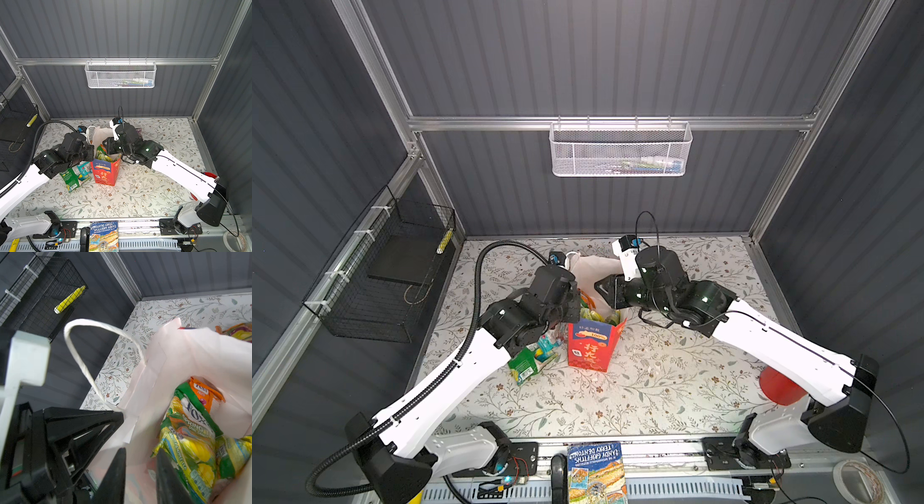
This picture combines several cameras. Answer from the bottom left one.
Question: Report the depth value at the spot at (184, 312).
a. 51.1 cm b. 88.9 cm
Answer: a

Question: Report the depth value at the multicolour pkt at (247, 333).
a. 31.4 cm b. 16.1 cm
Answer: a

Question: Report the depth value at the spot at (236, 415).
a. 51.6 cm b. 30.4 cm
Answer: b

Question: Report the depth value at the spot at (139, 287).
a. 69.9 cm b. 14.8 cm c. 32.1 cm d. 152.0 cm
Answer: a

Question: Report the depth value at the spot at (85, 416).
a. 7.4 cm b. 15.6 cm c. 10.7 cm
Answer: b

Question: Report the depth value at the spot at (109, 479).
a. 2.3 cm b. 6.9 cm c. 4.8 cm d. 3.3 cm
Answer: b

